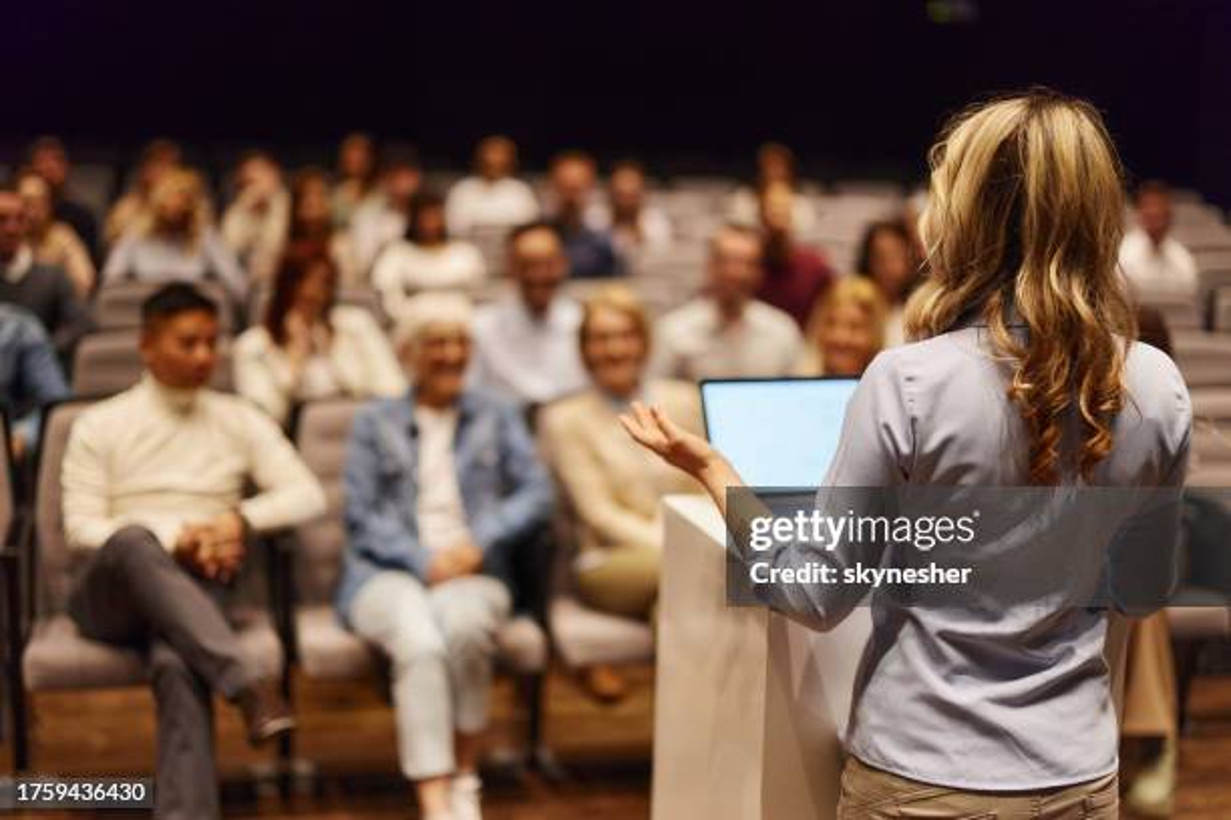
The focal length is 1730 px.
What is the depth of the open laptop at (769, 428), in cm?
236.3
